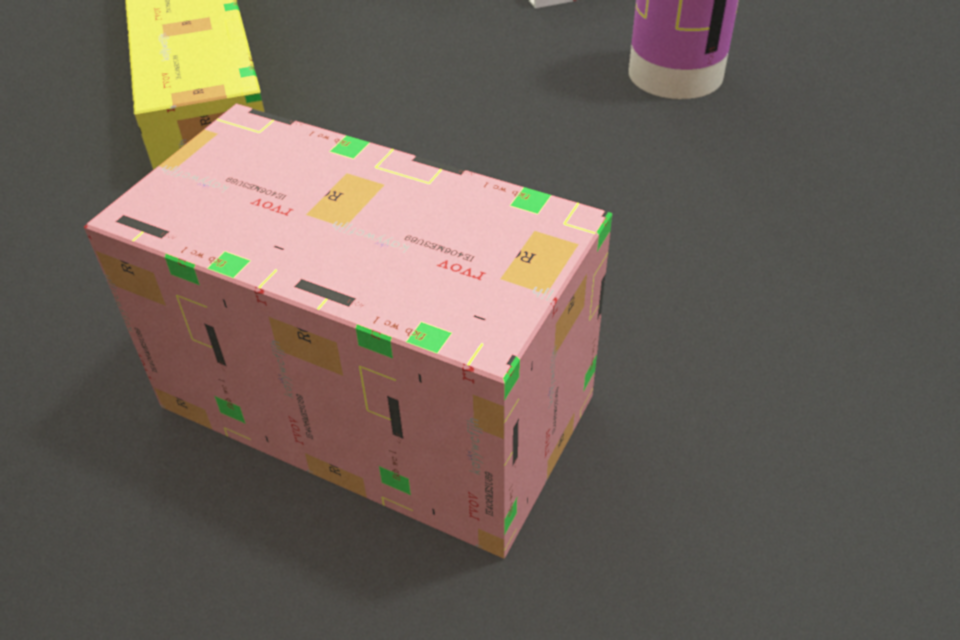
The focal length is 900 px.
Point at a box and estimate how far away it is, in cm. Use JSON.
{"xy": [364, 314], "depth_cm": 21.5}
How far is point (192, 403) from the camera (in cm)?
28.3
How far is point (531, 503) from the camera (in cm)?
26.4
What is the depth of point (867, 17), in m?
0.470
